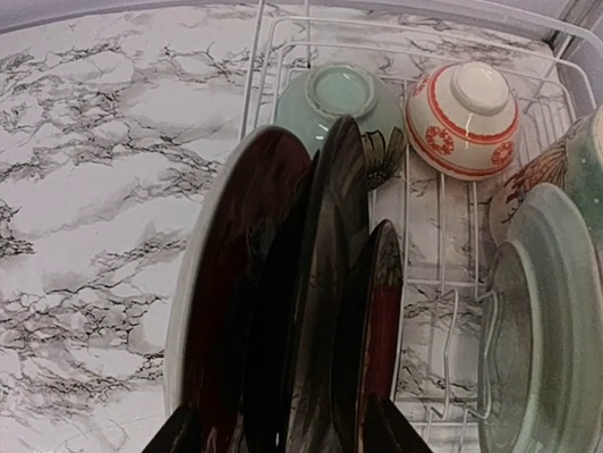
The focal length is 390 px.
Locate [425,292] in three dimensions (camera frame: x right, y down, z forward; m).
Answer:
(0.104, 0.055, 0.313)

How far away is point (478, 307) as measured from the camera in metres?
0.309

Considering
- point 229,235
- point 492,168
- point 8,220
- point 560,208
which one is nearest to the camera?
point 229,235

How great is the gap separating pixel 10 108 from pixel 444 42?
0.529 metres

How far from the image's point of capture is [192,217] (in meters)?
0.333

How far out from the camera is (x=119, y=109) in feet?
1.211

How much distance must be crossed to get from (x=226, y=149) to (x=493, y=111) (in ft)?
0.772

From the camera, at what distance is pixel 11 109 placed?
0.378 metres

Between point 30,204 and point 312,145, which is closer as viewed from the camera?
point 312,145

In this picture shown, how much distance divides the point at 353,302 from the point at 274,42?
1.056ft

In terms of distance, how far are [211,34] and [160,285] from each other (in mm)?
278

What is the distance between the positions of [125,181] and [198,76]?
0.133 meters

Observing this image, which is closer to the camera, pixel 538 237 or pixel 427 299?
pixel 538 237

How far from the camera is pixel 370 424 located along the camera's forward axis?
0.084m

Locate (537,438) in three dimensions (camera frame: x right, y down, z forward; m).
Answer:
(0.101, 0.088, 0.128)

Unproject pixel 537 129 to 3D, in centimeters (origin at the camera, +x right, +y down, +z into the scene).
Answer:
(25.3, -10.1, 35.6)

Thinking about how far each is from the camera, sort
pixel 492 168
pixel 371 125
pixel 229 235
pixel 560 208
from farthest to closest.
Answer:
pixel 492 168
pixel 371 125
pixel 560 208
pixel 229 235

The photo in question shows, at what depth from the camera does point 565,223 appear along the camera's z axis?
148 mm

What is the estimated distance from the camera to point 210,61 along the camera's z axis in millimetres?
382

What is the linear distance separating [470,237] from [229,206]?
0.272m

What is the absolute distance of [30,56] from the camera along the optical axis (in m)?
0.403

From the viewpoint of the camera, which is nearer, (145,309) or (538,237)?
(538,237)

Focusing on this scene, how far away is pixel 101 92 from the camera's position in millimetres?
377
